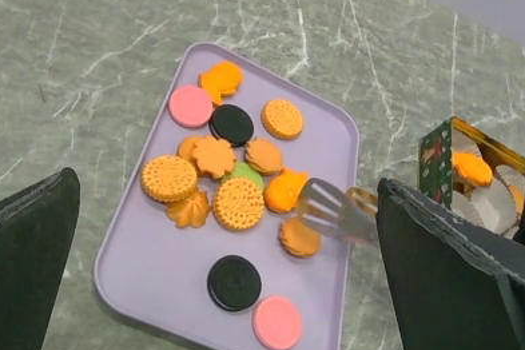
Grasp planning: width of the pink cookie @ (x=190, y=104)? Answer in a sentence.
From the image, the width of the pink cookie @ (x=190, y=104) is estimated at 0.04 m.

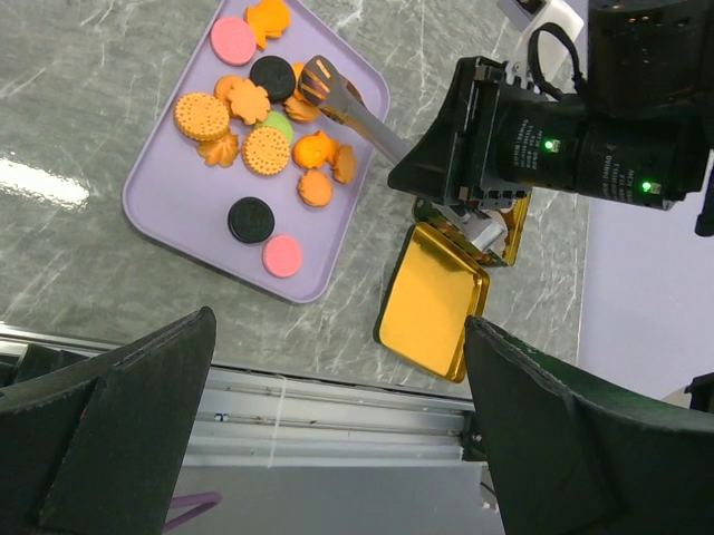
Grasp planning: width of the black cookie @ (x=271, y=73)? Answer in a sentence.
From the image, the width of the black cookie @ (x=271, y=73) is estimated at 0.05 m.

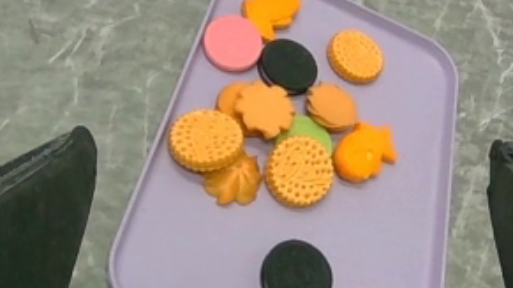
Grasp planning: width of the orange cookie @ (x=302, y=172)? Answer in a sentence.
From the image, the width of the orange cookie @ (x=302, y=172) is estimated at 0.05 m.

